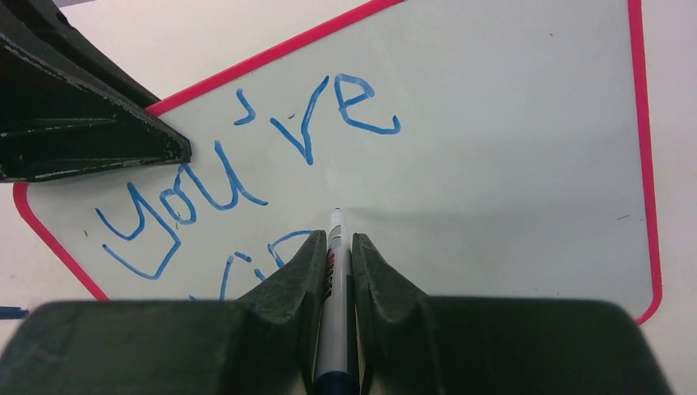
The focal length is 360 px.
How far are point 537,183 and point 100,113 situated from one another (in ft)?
0.787

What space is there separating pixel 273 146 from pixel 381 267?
0.399ft

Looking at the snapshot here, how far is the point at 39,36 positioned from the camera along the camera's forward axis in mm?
150

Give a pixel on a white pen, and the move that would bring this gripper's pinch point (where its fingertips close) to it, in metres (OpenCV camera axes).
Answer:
(333, 276), offset (-0.001, 0.007, -0.033)

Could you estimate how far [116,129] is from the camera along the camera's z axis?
0.572 ft

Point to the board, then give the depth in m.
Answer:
[510,164], 0.210 m

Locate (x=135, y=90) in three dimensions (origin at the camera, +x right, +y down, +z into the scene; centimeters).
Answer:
(-10.8, -5.5, 18.2)

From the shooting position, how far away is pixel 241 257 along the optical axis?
22.6cm

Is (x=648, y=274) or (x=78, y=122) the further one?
(x=648, y=274)

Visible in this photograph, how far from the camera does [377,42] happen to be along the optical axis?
0.184 m

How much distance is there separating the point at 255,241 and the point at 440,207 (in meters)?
0.116

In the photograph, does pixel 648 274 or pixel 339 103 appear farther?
pixel 648 274

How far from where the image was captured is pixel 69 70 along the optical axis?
155 mm

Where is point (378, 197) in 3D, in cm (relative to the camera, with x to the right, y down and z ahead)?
(2.0, 0.0, 21.4)

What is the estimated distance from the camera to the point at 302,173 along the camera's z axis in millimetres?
206

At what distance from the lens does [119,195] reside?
20.7cm

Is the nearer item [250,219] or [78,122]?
[78,122]

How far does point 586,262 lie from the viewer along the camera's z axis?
0.240 meters
